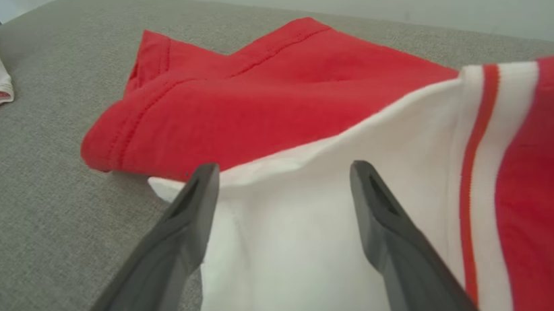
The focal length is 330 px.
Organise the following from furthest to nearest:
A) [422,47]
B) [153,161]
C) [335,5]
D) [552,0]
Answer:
1. [335,5]
2. [552,0]
3. [422,47]
4. [153,161]

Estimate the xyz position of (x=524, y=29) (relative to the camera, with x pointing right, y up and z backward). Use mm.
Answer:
(266, 136, -336)

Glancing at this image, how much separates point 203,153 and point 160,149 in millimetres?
20

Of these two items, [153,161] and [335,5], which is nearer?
[153,161]

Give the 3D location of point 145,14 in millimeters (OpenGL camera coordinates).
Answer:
(-130, 140, -338)

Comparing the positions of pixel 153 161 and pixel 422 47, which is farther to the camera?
pixel 422 47

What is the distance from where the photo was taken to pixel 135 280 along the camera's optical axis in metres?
0.07

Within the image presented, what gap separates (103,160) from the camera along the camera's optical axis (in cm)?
15.9

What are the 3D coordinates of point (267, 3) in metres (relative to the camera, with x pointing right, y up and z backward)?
(-0.012, 0.221, -0.483)

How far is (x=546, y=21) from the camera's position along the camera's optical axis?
0.32 meters

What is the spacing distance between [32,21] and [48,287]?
1.168ft

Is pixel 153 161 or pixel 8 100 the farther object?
pixel 8 100

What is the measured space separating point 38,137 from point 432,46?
0.882 feet

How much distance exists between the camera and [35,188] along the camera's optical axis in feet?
0.60

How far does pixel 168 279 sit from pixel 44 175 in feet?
0.51

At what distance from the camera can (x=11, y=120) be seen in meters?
0.23

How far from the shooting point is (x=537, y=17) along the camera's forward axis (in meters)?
0.32

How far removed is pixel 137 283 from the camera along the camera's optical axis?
0.225ft

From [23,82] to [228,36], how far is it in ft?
0.55

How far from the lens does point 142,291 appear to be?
68mm

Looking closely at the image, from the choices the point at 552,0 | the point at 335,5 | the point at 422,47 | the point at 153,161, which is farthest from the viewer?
the point at 335,5

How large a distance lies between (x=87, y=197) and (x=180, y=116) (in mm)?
68

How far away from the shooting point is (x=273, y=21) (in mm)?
288
